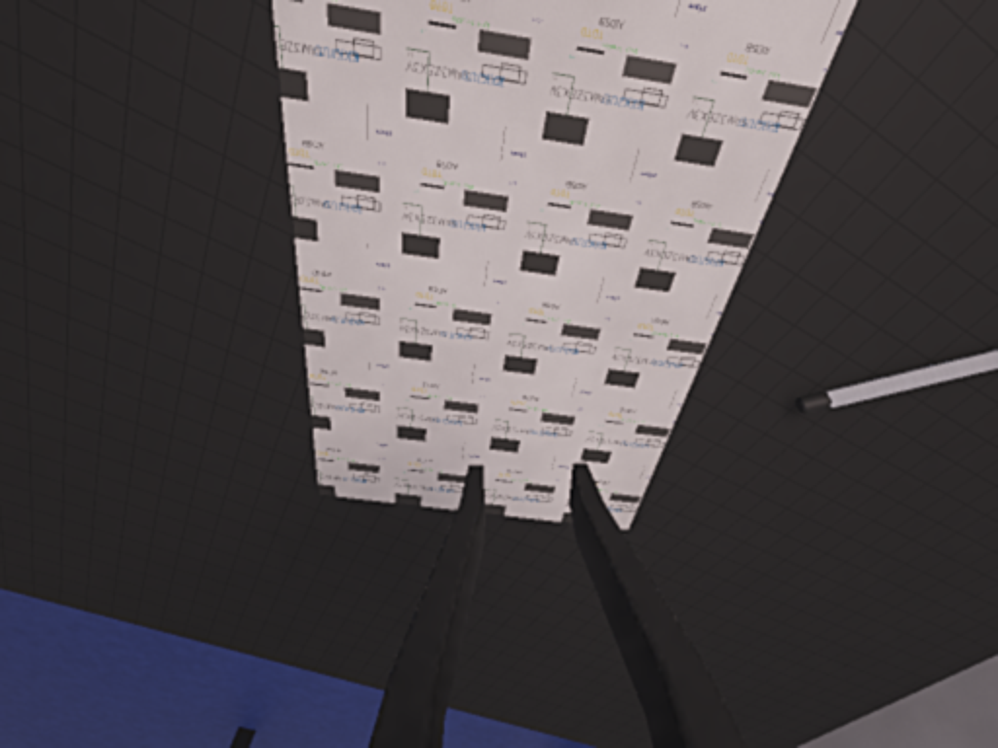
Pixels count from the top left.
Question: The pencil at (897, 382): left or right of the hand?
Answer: right

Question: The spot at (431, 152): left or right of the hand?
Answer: left

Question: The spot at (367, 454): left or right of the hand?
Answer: left

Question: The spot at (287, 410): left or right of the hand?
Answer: left

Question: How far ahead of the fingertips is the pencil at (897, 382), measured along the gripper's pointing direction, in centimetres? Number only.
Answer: 8.6

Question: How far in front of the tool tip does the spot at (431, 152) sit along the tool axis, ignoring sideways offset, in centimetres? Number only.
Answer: 10.1

